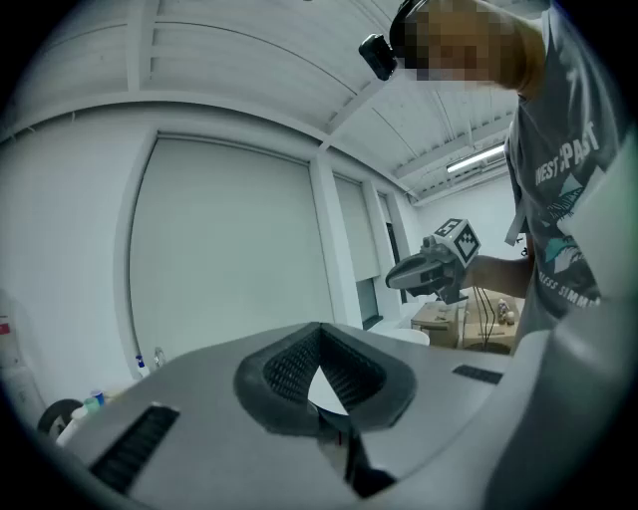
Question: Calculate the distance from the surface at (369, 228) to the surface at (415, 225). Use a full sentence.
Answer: A string stretched from the surface at (369, 228) to the surface at (415, 225) would measure 6.3 ft.

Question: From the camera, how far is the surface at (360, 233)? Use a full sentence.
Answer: In this image, the depth of the surface at (360, 233) is roughly 6.5 ft.

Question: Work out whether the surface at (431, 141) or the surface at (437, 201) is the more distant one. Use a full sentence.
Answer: Measured from the camera, the farther of the surface at (431, 141) and the surface at (437, 201) is the surface at (437, 201).

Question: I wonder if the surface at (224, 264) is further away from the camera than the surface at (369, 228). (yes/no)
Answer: no

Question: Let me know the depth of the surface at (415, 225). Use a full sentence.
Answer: From the viewpoint of this photo, the surface at (415, 225) is 10.6 ft away.

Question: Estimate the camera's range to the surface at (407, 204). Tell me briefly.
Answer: The surface at (407, 204) is at a depth of 10.5 ft.

